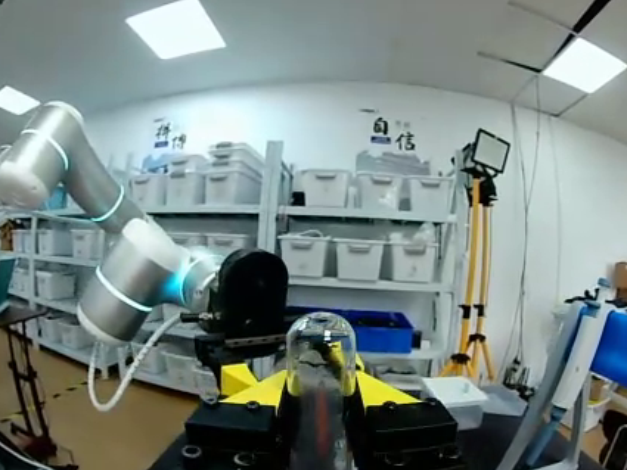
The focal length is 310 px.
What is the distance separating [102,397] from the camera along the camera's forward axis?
5.294 feet

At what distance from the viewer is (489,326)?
2.160 m

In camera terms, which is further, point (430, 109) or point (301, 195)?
point (430, 109)

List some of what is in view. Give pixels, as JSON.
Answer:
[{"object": "tube", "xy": [322, 463]}]

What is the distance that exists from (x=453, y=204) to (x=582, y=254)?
5.553ft

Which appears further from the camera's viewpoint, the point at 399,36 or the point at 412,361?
the point at 412,361

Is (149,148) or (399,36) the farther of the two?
(149,148)

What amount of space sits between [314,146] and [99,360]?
8.251 feet

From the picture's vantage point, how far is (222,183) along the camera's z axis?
196.4 centimetres

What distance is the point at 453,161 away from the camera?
6.731 feet

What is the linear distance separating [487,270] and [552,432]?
185.5 centimetres

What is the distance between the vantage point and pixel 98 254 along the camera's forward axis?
202.4 centimetres

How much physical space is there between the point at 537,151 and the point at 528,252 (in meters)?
0.979

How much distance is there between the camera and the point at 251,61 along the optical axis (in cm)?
228.6

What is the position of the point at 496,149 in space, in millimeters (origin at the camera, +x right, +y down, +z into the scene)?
(1043, -516, 1528)

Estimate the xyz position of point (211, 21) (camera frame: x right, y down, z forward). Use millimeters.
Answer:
(-699, -1477, 1681)

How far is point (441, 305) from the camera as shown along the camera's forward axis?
2.141 meters

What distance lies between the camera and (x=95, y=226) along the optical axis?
8.353 ft
